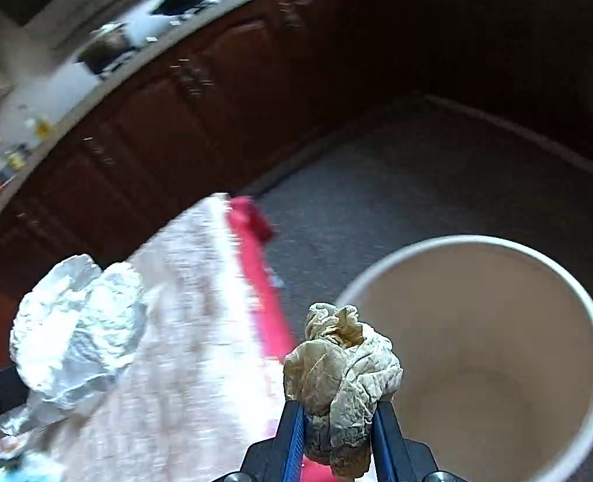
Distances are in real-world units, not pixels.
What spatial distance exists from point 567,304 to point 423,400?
0.893 ft

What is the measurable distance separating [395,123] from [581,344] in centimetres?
142.0

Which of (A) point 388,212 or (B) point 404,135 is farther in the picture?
(B) point 404,135

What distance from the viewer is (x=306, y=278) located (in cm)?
109.7

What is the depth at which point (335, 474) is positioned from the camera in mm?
108

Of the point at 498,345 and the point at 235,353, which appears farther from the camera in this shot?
the point at 498,345

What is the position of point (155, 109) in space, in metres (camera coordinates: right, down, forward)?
(-0.523, -0.513, 1.214)

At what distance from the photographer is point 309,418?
11.0 centimetres

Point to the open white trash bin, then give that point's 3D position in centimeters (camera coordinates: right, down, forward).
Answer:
[584, 310], at (25.1, 4.6, 23.6)

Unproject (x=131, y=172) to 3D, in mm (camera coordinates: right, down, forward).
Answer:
(-640, -293, 1286)

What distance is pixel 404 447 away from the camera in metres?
0.082

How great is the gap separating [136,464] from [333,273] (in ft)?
2.855

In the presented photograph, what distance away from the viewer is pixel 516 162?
1017 millimetres

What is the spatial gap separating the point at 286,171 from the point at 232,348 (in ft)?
4.454

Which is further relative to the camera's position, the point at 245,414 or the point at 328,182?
the point at 328,182

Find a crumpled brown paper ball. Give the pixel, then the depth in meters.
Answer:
[341,374], 0.112 meters

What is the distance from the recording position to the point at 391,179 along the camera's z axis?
124.0cm

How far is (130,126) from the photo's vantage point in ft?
3.953

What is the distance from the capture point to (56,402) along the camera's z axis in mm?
285
